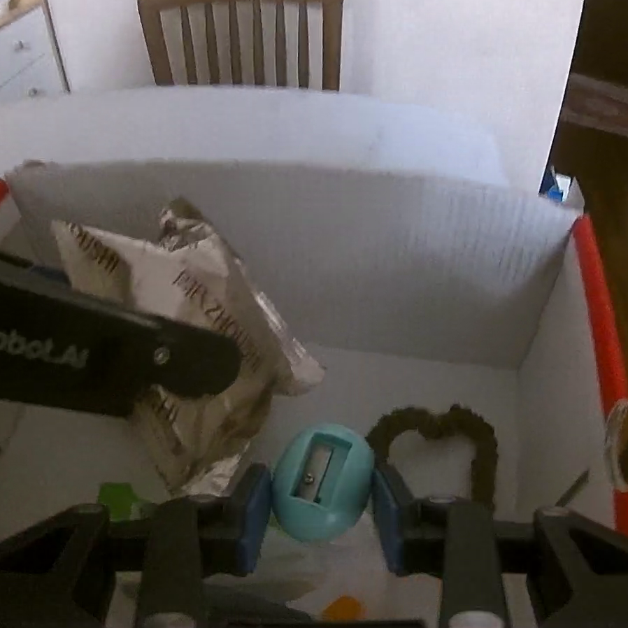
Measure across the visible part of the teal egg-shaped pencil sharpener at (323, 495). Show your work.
Real size ≈ 3.0 cm
Edges: (323, 424), (323, 540)
Size in the image = 540 − 424 = 116 px
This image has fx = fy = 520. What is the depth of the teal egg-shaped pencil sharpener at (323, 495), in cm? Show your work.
Distance from the camera = focal length × real size ÷ size in the image = 520 × 3.0 ÷ 116 = 13.4 cm
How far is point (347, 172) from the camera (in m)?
0.20
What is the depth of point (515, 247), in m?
0.21
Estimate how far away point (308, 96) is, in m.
0.47
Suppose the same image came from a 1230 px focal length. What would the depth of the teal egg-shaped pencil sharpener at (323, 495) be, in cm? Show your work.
Distance from the camera = focal length × real size ÷ size in the image = 1230 × 3.0 ÷ 116 = 31.8 cm
